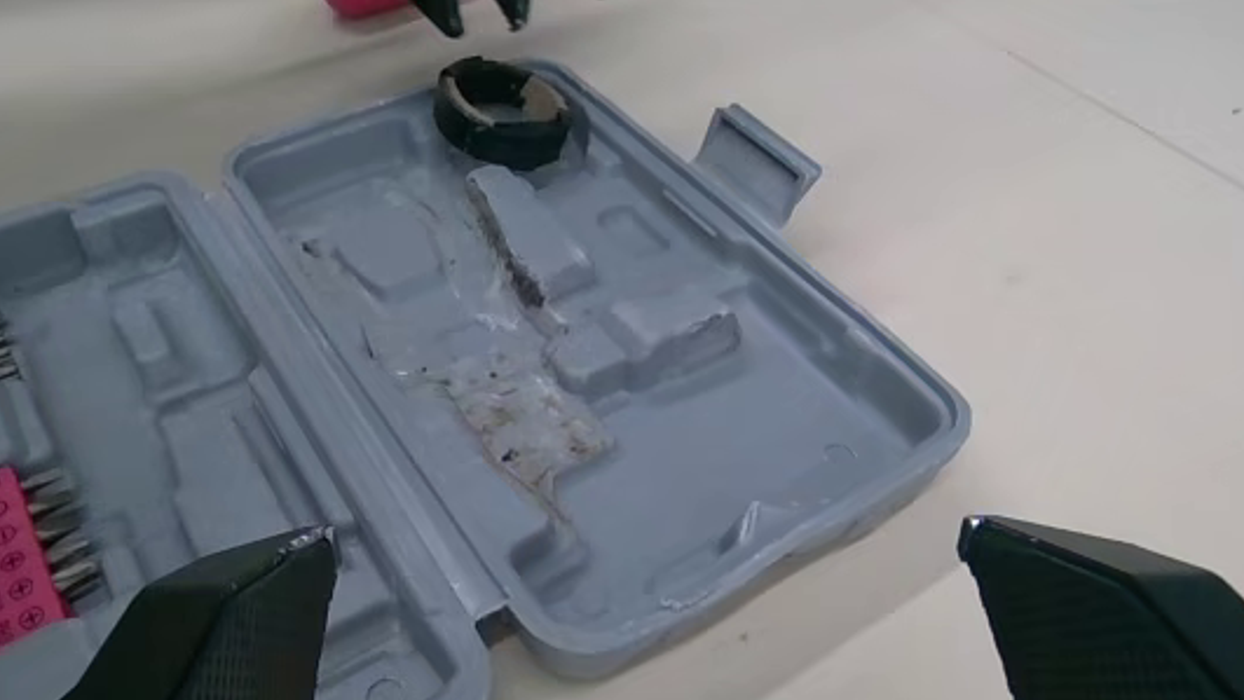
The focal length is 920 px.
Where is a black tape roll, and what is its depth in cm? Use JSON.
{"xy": [504, 139], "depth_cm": 28.4}
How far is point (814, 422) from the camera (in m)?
0.245
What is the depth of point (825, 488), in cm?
23.3
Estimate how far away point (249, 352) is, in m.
0.247
